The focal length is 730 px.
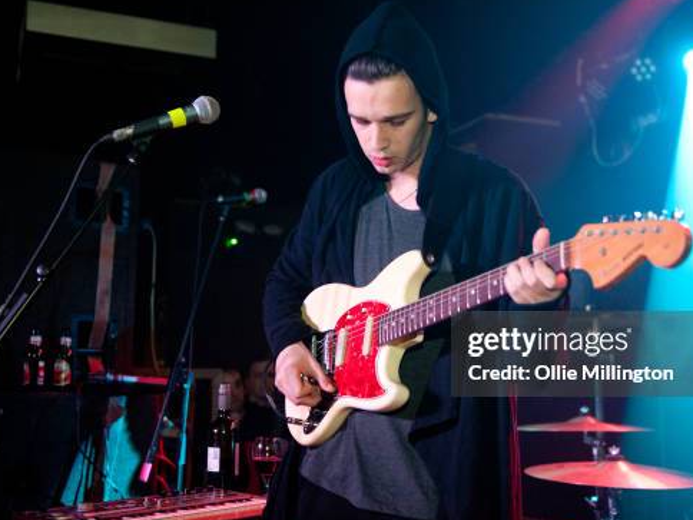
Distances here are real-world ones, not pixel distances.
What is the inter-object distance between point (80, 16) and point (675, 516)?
4344 mm

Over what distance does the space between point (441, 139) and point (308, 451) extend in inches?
37.8

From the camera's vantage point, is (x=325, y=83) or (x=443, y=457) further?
(x=325, y=83)

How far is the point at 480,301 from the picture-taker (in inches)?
68.1

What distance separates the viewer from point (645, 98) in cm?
462

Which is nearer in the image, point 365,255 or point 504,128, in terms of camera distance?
point 365,255

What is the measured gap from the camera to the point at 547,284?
161 cm

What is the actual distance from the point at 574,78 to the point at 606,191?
2.67 feet

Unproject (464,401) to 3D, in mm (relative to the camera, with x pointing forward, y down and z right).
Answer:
(1752, 343, 286)

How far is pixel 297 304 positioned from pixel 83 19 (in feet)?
9.06

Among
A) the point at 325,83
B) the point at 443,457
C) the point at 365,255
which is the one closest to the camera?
the point at 443,457

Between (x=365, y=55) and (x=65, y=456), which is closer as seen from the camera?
(x=365, y=55)

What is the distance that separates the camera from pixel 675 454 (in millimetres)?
4291

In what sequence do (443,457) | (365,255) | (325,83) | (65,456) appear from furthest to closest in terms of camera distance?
1. (325,83)
2. (65,456)
3. (365,255)
4. (443,457)

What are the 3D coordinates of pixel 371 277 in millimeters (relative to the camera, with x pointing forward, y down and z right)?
(2026, 48, 70)

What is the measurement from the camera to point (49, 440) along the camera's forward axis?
153 inches

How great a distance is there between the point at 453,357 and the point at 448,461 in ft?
0.86

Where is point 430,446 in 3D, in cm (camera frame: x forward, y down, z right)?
(177, 45, 21)

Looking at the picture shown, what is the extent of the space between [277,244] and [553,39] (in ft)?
10.4

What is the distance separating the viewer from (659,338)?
3343mm

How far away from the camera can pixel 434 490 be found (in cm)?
176

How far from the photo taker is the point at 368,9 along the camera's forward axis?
4356 mm

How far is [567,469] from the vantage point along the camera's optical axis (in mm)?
3244
